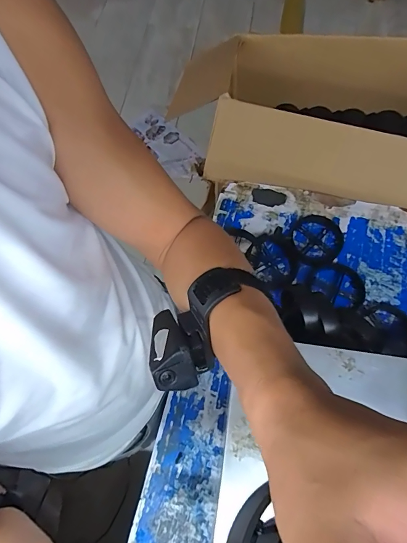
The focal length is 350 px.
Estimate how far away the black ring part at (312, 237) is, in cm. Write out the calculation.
Edges: (288, 235), (343, 235)
Actual span ≈ 10.9 cm
Span in pixels = 343 - 288 = 55 px
Distance from the camera = focal length × actual span / span in pixels = 350 × 10.9 / 55 = 69.4 cm
